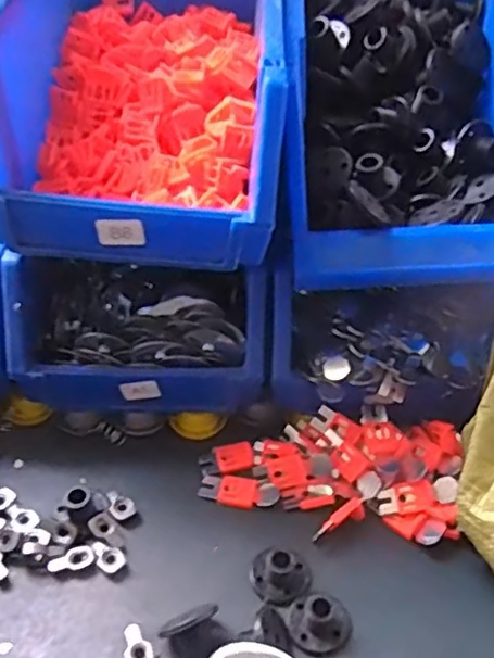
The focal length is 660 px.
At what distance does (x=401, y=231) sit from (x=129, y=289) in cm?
24.5

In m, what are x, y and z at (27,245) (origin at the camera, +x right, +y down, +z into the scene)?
(-0.143, -0.053, 0.454)

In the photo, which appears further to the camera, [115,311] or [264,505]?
[115,311]

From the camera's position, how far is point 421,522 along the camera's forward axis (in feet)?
1.639

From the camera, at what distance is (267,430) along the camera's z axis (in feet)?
1.897

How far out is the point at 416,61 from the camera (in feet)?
1.870

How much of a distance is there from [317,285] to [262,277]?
0.053 metres

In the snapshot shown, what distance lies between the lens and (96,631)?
1.464 feet

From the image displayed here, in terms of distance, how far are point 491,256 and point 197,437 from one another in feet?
0.924

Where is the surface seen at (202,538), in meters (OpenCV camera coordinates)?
(-0.034, 0.161, 0.503)

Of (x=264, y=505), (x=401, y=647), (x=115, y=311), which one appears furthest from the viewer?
(x=115, y=311)

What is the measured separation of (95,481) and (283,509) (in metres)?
0.153

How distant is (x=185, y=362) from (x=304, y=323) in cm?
11.8

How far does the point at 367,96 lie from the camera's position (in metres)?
0.576

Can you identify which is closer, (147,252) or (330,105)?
(147,252)

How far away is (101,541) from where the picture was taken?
1.608 feet

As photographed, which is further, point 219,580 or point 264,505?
point 264,505

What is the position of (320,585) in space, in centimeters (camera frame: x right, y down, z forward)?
(5.4, 19.0, 47.3)

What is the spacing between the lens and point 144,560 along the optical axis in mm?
486

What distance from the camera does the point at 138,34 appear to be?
2.037 feet

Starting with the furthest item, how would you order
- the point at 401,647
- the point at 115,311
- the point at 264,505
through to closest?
the point at 115,311, the point at 264,505, the point at 401,647

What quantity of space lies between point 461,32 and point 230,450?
1.313ft

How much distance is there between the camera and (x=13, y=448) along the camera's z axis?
557 millimetres
